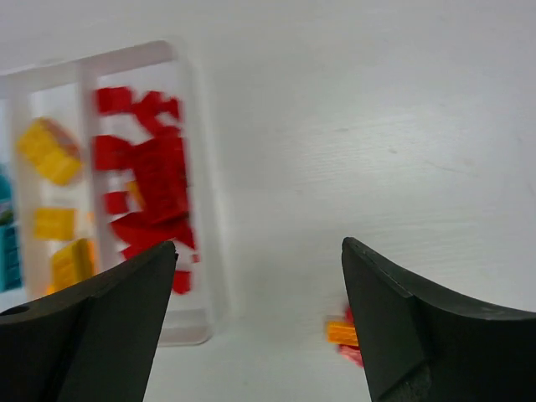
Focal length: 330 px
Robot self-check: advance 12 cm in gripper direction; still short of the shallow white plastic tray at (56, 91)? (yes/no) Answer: Yes
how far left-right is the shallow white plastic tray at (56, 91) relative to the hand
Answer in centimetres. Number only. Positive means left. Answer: 21.2
